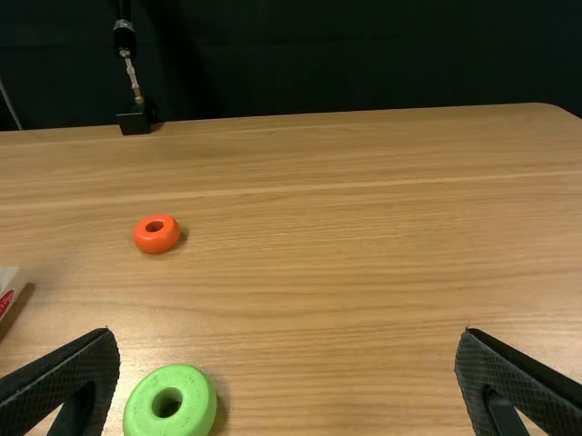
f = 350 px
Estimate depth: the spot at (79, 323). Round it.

28 centimeters

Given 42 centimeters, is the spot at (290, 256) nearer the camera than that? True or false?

True

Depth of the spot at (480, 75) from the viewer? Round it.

65 centimeters

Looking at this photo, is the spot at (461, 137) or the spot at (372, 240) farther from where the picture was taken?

The spot at (461, 137)

